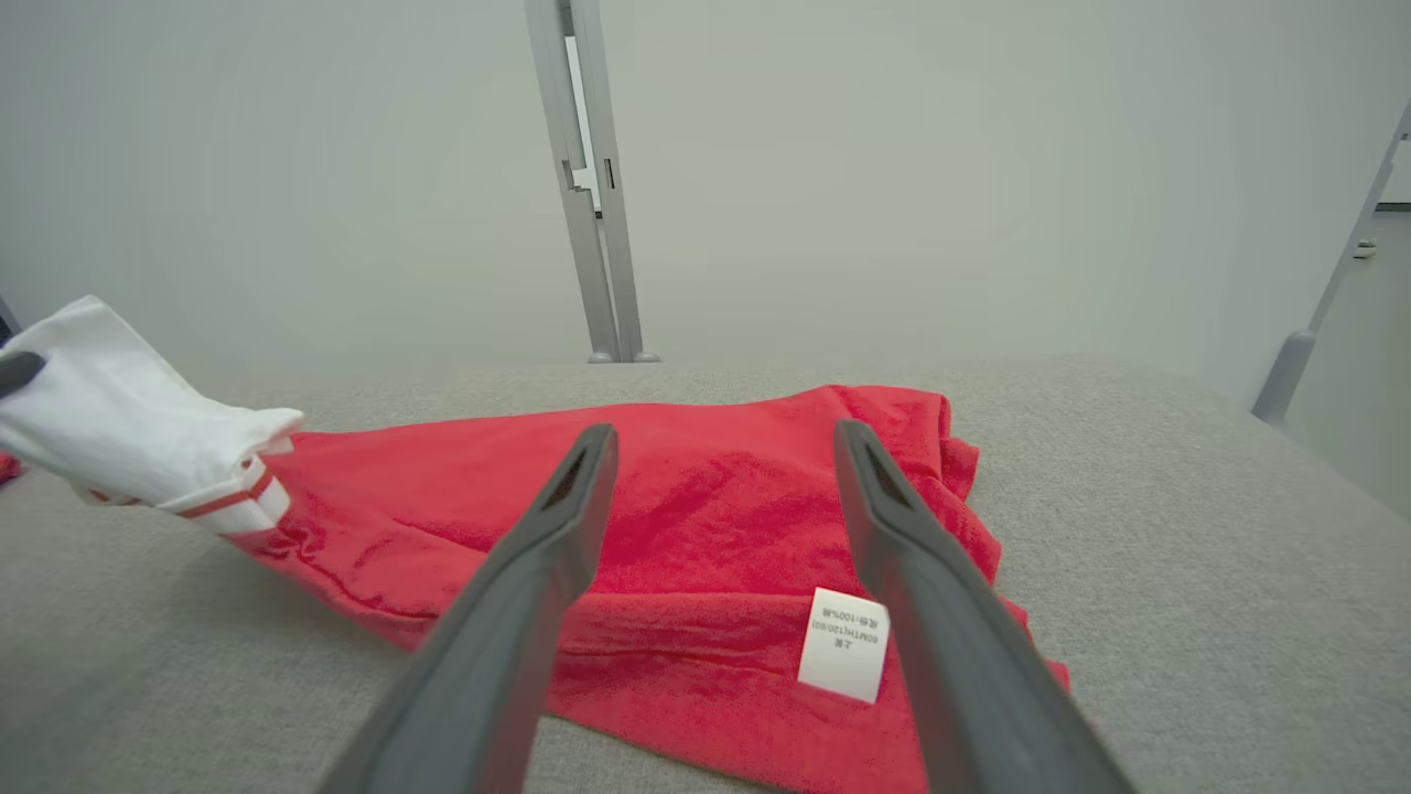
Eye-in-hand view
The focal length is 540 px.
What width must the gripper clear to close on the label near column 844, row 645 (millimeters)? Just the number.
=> 27
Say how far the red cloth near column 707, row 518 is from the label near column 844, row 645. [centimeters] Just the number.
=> 7.7
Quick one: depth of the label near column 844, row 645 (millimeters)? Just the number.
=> 184
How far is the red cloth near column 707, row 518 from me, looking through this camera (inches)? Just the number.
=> 9.3
